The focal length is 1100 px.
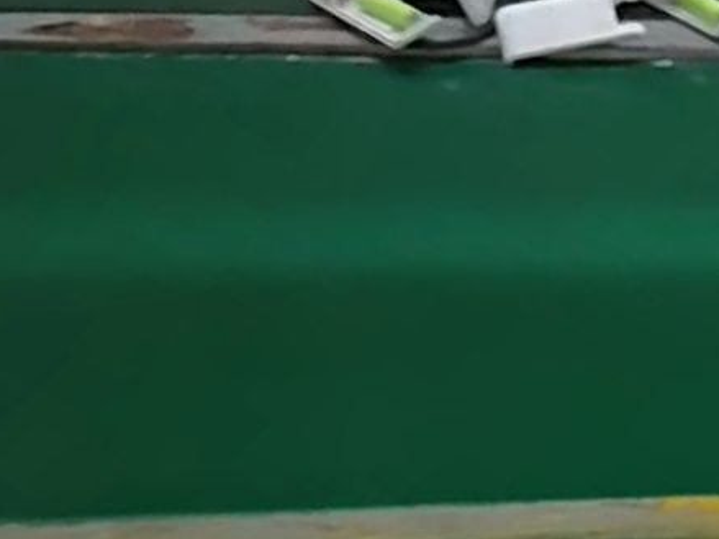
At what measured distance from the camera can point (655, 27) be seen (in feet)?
2.641

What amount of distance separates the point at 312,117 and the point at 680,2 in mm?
293

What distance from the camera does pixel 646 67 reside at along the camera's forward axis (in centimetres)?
79.7

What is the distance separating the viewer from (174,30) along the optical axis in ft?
2.801

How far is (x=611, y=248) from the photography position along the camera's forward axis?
0.705 m

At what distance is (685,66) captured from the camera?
31.18 inches

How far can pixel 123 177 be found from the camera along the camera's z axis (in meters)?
0.820

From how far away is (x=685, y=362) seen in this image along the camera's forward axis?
71.0 cm

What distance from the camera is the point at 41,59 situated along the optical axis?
0.863 metres

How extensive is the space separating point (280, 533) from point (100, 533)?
0.079 meters

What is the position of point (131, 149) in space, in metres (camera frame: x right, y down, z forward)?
(-0.147, -0.078, 0.828)

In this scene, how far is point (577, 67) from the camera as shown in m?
0.806

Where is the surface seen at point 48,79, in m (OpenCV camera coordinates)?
(-0.204, -0.127, 0.856)

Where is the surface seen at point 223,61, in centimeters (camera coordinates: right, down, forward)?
(-8.7, -14.4, 84.5)

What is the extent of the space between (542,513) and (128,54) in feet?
1.635
